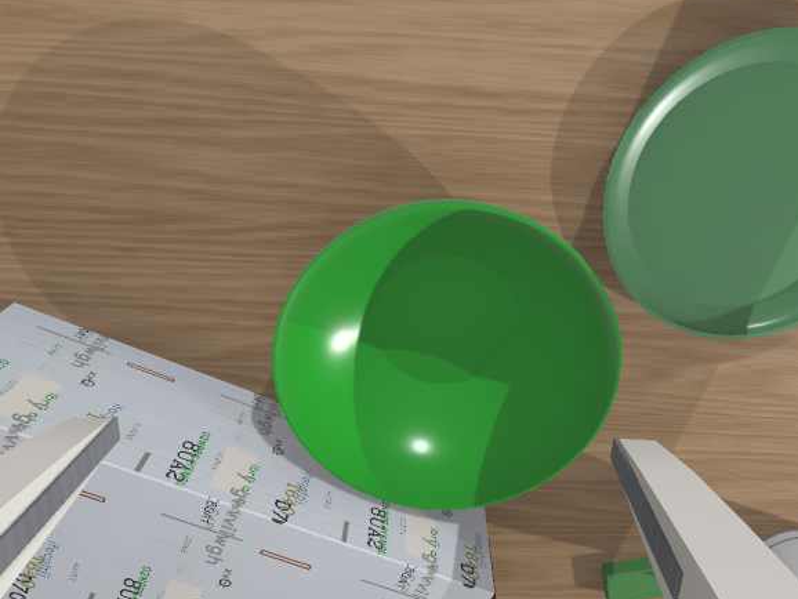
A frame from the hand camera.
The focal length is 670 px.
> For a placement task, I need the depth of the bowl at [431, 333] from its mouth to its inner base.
~0.05 metres
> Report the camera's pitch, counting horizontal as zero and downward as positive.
~66 degrees
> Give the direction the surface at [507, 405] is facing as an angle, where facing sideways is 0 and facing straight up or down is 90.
~51 degrees
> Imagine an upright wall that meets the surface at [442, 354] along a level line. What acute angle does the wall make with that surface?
~90 degrees
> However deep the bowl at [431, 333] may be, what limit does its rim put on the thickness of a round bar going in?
~0.14 metres
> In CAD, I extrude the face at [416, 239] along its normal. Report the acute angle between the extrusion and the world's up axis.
~36 degrees
